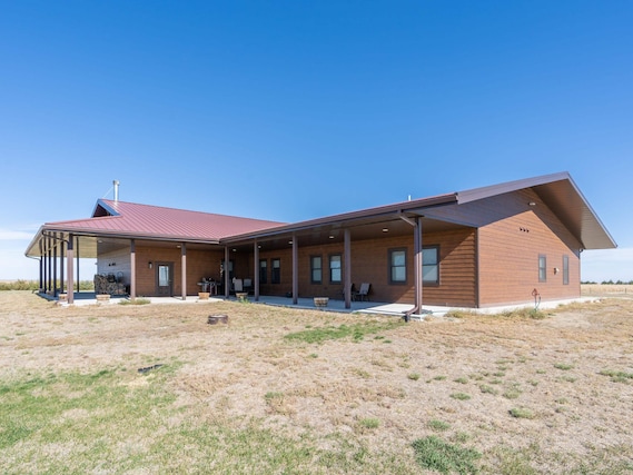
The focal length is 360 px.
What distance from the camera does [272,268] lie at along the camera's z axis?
19.7 meters

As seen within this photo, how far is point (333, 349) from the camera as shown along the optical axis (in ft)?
21.0

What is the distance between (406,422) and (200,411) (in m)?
2.02

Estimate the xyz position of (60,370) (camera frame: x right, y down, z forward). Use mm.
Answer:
(-3626, 1895, 5169)

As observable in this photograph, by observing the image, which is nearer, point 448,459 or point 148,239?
point 448,459

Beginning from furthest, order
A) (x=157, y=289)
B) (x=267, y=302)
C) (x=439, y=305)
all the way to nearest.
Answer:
(x=157, y=289) > (x=267, y=302) > (x=439, y=305)

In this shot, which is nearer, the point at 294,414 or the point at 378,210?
the point at 294,414

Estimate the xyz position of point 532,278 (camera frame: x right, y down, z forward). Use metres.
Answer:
(8.57, 1.64, 14.26)

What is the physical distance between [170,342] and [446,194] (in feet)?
23.0

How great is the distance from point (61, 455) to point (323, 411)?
2186 millimetres

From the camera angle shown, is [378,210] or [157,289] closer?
[378,210]

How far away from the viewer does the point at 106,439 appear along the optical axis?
3.00 m

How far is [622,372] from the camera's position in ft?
16.0

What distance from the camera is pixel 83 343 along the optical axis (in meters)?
7.18

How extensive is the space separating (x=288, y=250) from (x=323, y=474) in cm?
1621

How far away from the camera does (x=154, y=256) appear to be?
18907 mm

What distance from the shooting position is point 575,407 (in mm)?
3681

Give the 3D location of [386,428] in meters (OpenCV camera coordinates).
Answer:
(0.63, 1.71, 3.22)

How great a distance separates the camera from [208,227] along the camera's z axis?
784 inches

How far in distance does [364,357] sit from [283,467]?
3.46 meters

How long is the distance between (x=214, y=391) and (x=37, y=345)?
497 centimetres

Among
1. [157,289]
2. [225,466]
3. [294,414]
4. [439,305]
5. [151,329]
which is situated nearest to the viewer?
[225,466]

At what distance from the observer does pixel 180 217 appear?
21.1 meters
